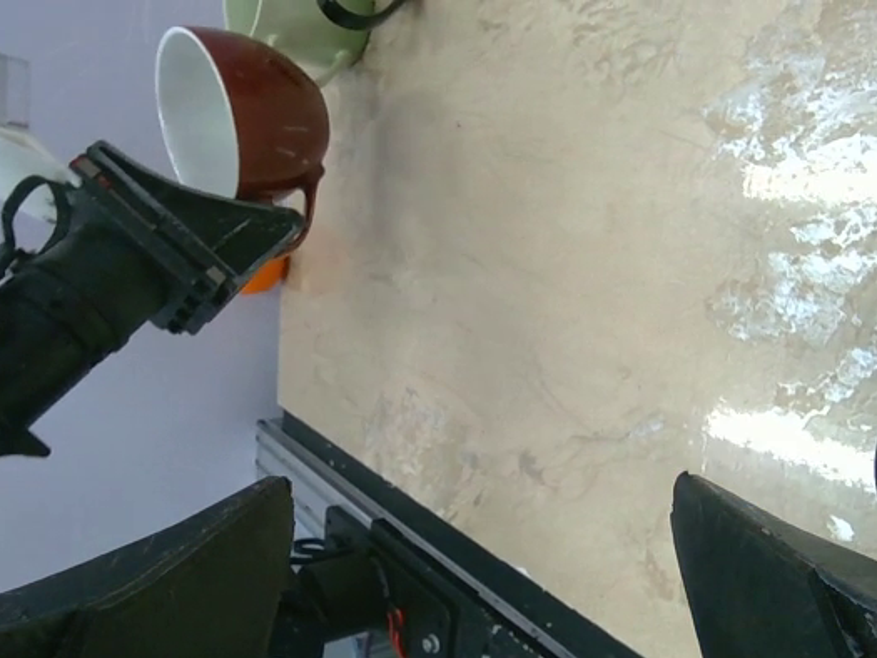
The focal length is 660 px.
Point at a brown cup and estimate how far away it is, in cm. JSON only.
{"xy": [244, 117], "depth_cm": 37.0}
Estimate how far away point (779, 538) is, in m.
0.101
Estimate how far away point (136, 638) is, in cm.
8.3
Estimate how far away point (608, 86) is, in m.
0.331
